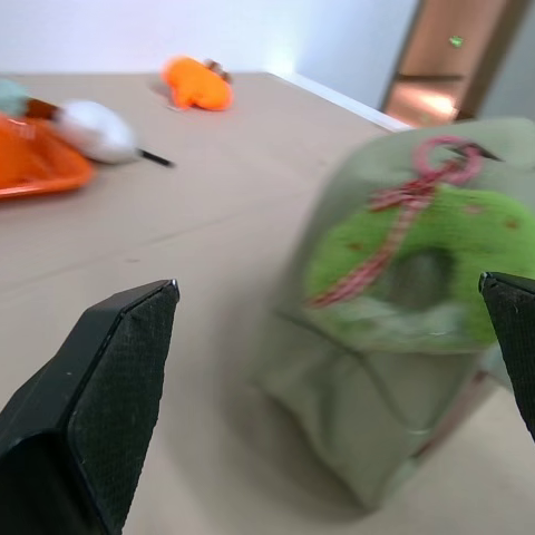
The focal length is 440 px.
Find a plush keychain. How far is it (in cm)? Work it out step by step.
Location: (196, 84)
Edge pixels: (165, 82), (229, 84)
Size in pixels = √((229 - 165)² + (84 - 82)²) = 64 px
Real size ≈ 8.7 cm
Depth = focal length · real size / size in pixels = 440 · 8.7 / 64 = 59.8 cm
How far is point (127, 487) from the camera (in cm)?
7.0
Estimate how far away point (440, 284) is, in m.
0.142
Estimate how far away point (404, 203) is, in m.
0.145
